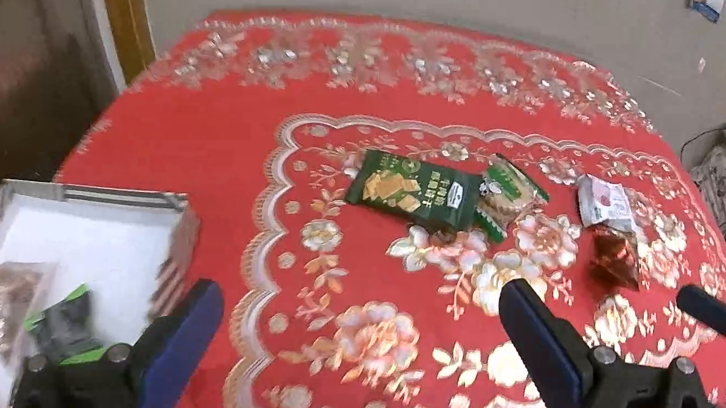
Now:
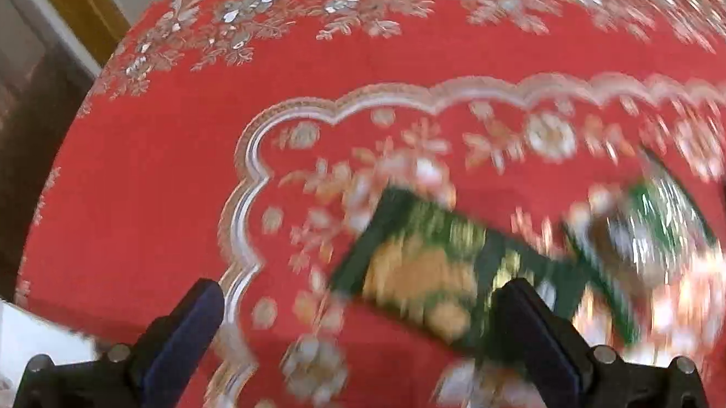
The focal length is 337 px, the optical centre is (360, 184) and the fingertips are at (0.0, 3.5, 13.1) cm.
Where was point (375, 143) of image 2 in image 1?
[359, 141]
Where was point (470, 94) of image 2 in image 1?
[413, 127]
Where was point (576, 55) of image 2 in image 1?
[480, 117]
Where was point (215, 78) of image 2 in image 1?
[258, 93]
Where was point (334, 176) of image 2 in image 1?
[336, 151]
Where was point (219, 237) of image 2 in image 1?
[264, 170]
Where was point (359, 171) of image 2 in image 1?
[350, 151]
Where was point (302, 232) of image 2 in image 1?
[317, 173]
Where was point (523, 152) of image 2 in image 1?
[437, 156]
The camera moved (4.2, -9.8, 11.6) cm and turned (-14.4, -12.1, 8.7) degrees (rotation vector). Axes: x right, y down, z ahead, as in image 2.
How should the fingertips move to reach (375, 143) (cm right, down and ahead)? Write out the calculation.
Match in image 1: (359, 141)
Lens distortion: small
Without the rotation = (359, 141) rotated by (14.4, 12.1, -8.7) degrees = (420, 43)
Disparity in y = 43 - 143 = -100 px
Pixels from centre = 43 - 184 = -141 px
Depth = (focal length * move down - pixels from centre * move ahead) / disparity = (337 * (-9.8) - (-141) * 11.6) / (-100) = (-3302.6 - (-1635.6)) / (-100) = -1667 / (-100) = 16.7 cm
Right of the camera = (x - centre x) * depth / focal length = (375 - 360) * 16.7 / 337 = 0.7 cm
Down from the camera = (y - centre y) * depth / focal length = (143 - 184) * 16.7 / 337 = -2.0 cm
Offset = (right, down, depth) - fingertips = (0.7, -2.0, 16.7) - (0.0, 3.5, 13.1) = (0.7, -5.5, 3.6) cm
Between the fingers? no
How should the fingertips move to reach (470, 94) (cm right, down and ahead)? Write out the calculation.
Match in image 1: (413, 127)
Lens distortion: small
Without the rotation = (413, 127) rotated by (14.4, 12.1, -8.7) degrees = (480, 13)
Disparity in y = 13 - 94 = -81 px
Pixels from centre = 13 - 184 = -171 px
Depth = (focal length * move down - pixels from centre * move ahead) / disparity = (337 * (-9.8) - (-171) * 11.6) / (-81) = (-3302.6 - (-1983.6)) / (-81) = -1319 / (-81) = 16.3 cm
Right of the camera ~ 5.7 cm
Down from the camera ~ -4.7 cm
Offset = (right, down, depth) - fingertips = (5.7, -4.7, 16.3) - (0.0, 3.5, 13.1) = (5.7, -8.2, 3.2) cm
Between the fingers? no
